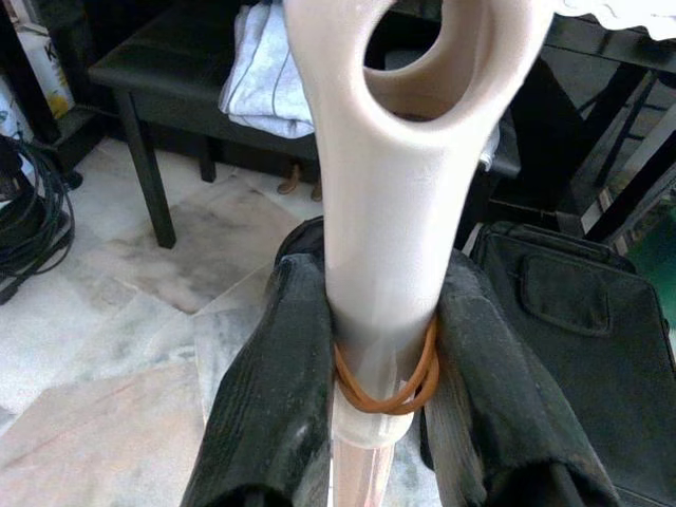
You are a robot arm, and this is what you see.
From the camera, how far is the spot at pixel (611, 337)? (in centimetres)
Roughly 76.8 cm from the viewpoint.

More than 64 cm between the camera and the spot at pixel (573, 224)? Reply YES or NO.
YES

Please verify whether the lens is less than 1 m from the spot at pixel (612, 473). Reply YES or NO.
YES

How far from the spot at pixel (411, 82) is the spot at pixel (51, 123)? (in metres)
Estimated: 1.214 m.

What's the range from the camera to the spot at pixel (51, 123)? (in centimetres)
Depth: 101.6 cm.

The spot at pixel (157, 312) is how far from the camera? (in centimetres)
Close to 91.8 cm.

